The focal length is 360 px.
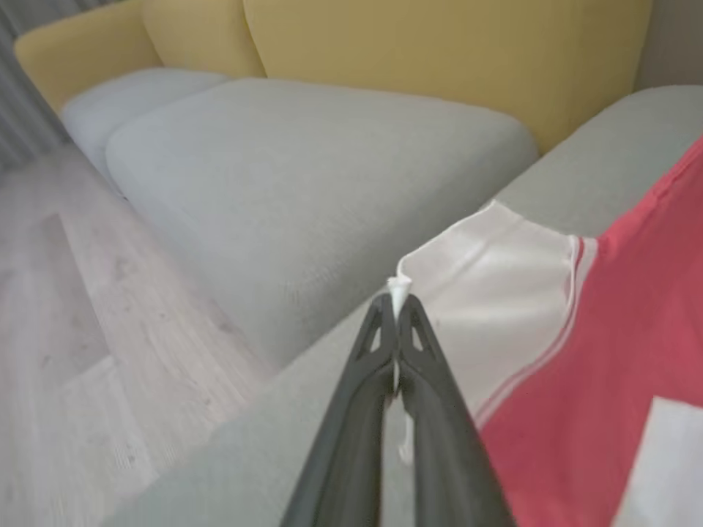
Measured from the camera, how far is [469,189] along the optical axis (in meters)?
0.511

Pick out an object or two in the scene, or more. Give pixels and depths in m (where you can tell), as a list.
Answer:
- mustard-yellow backrest [440,44]: 0.698 m
- white sleeve [504,292]

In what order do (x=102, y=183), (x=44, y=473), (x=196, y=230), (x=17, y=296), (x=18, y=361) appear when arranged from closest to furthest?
(x=196, y=230) → (x=44, y=473) → (x=18, y=361) → (x=17, y=296) → (x=102, y=183)

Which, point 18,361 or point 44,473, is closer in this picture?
point 44,473

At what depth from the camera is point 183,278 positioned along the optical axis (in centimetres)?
109.2

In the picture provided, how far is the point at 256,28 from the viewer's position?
118.9 cm

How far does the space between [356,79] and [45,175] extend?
222.5cm

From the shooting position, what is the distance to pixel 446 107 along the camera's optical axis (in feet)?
2.146

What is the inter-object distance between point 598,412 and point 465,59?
687mm

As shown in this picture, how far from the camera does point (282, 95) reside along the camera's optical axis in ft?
3.042

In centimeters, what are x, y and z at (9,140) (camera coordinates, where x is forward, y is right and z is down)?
(255.9, -226.0, -81.3)

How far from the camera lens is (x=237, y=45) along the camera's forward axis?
1345mm

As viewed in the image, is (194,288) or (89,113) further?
(89,113)

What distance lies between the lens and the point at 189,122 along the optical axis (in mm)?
913

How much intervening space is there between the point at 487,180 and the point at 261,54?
41.86 inches

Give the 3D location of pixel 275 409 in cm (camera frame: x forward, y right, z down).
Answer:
(27.4, -5.7, 11.1)

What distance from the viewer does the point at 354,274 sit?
1.416 feet

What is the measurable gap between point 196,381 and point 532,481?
76.2cm
